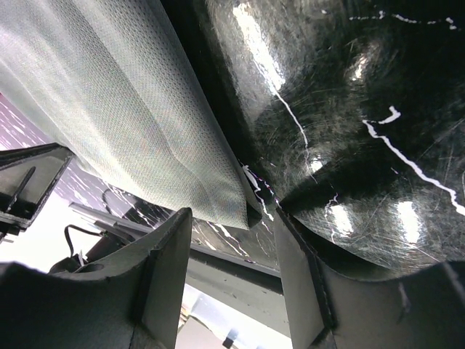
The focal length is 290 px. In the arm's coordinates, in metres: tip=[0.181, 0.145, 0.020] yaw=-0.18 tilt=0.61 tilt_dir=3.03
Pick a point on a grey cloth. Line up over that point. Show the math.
Grey cloth: pixel (97, 70)
Going straight down, the gripper lands at: (232, 214)
Gap right in the picture ≈ -0.063 m
Gap up in the picture ≈ 0.064 m
Picture right, in the arm's axes = (cos(yaw), sin(yaw)) = (cos(-0.18), sin(-0.18)) = (0.984, -0.179)
Picture up, in the arm's axes = (-sin(yaw), cos(yaw)) = (0.179, 0.984)
Move = gap right * picture right + gap up * picture up = -0.063 * (0.984, -0.179) + 0.064 * (0.179, 0.984) = (-0.051, 0.074) m
Goal = tip + move = (0.181, 0.145) + (-0.051, 0.074) = (0.130, 0.219) m
Distance to move = sqrt((-0.051)^2 + 0.074^2) = 0.090 m
Lined up already (within 0.02 m)? 0.090 >= 0.02, so no
